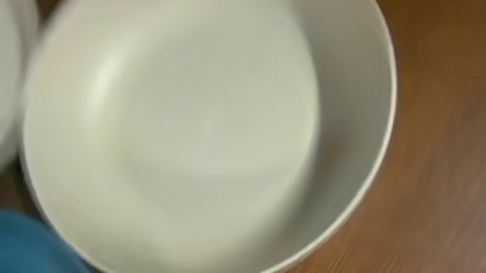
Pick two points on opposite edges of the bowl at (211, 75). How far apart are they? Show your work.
True size: about 20.0 cm
Edges: (27, 104), (395, 104)
Size in pixels = 395 - 27 = 368 px
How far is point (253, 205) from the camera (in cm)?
29.0
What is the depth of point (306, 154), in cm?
29.0
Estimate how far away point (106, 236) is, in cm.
27.9
